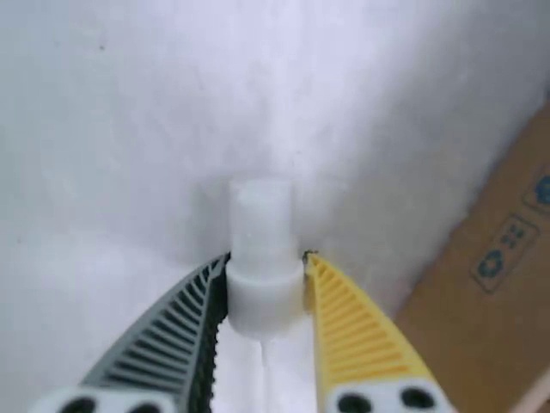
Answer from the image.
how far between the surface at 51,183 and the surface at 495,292 About 14.5 centimeters apart.
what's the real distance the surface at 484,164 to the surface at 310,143 Around 6.0 centimeters, point to point.
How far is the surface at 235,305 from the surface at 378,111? That's roughly 7.7 centimeters.
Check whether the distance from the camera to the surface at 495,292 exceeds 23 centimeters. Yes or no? no
